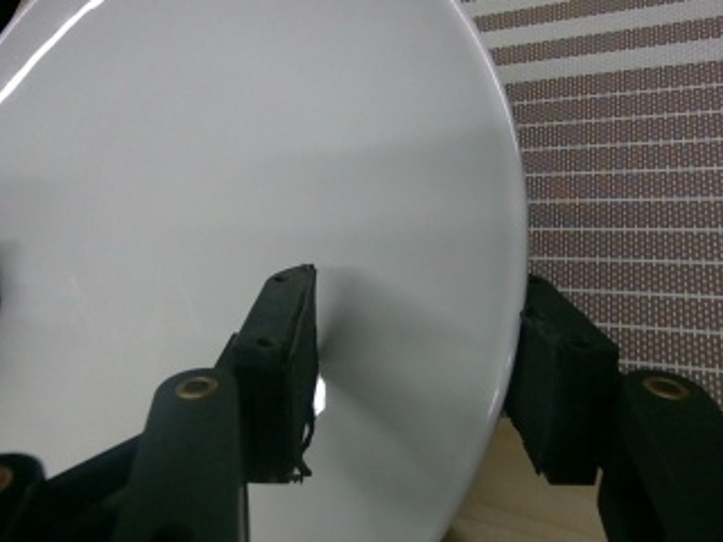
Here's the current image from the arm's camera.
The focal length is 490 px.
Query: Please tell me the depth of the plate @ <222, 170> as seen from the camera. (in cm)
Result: ~11.9 centimetres
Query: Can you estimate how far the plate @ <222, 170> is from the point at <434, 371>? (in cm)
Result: ~7.1 centimetres
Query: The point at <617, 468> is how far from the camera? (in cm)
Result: ~6.6 centimetres
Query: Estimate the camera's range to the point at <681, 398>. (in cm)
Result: ~6.4 centimetres
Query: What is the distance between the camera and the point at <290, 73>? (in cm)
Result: ~10.5 centimetres
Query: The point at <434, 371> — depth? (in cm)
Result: ~8.5 centimetres
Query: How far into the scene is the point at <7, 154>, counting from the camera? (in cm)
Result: ~16.1 centimetres
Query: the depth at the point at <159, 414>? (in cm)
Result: ~6.2 centimetres
